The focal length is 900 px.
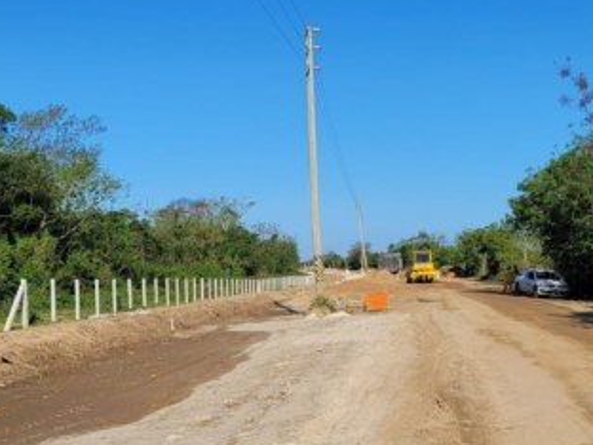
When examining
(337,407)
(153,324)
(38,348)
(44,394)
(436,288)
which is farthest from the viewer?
(436,288)

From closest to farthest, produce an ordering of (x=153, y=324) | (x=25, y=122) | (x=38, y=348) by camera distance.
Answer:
(x=38, y=348), (x=153, y=324), (x=25, y=122)

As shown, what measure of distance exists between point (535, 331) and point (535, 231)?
25.8 meters

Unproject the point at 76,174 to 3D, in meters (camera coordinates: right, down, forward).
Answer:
(-11.00, -2.37, 45.94)

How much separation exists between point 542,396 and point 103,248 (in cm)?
3713

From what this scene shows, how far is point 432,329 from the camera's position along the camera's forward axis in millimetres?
24294

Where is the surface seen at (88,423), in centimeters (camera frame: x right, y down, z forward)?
(-269, 259, 1150)

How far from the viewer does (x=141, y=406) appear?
1291cm

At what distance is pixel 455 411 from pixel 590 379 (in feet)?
12.9

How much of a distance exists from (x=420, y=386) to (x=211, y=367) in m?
5.64

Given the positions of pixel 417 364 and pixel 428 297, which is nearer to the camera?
pixel 417 364

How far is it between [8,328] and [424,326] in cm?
1133

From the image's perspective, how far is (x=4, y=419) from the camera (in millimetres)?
11935

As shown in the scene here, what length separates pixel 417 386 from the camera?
13.5 meters

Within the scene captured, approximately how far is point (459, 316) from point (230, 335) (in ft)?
25.8

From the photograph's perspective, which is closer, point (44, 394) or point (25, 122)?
point (44, 394)

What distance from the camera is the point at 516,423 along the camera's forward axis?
10.4 m

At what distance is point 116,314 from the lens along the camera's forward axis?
98.1ft

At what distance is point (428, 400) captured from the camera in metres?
12.2

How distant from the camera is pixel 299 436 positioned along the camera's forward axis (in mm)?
9899

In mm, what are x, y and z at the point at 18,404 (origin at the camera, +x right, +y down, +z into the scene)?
(-4169, 2720, 13390)

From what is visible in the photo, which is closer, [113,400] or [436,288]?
[113,400]

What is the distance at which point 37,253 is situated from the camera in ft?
130
